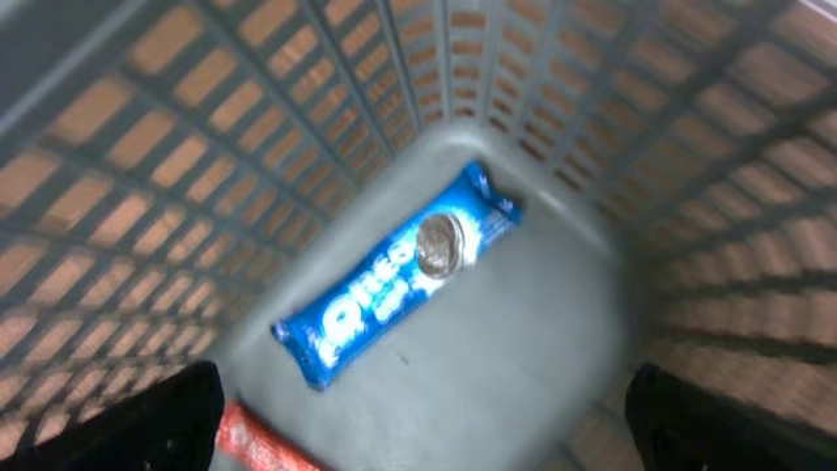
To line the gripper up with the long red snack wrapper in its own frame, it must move 20.1 cm down.
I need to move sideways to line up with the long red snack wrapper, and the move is 12.7 cm left.
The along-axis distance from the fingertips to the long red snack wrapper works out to 14.3 cm.
